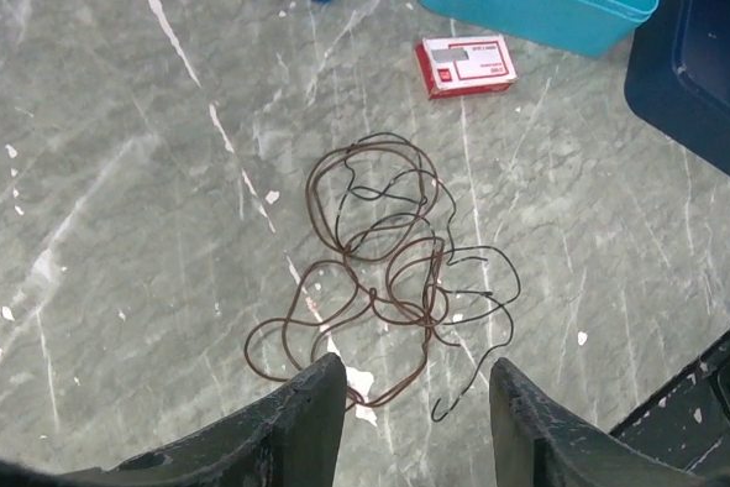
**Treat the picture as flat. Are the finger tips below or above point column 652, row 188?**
below

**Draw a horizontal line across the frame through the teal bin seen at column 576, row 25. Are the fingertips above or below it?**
below

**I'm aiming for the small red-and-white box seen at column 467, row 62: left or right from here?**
right

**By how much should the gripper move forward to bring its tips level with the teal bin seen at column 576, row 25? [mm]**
approximately 341 millimeters

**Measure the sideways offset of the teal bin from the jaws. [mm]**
109 millimeters to the right

